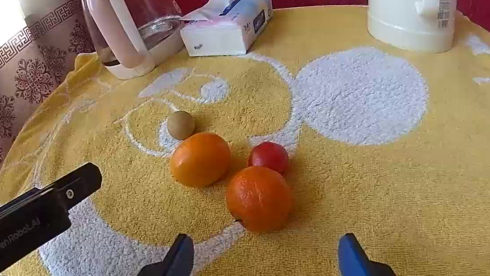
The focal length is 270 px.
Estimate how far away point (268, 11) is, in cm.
37.0
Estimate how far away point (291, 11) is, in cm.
38.5
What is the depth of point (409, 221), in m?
0.152
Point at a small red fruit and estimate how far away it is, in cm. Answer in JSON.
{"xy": [268, 156], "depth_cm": 18.2}
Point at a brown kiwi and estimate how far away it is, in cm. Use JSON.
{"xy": [181, 124], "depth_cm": 23.1}
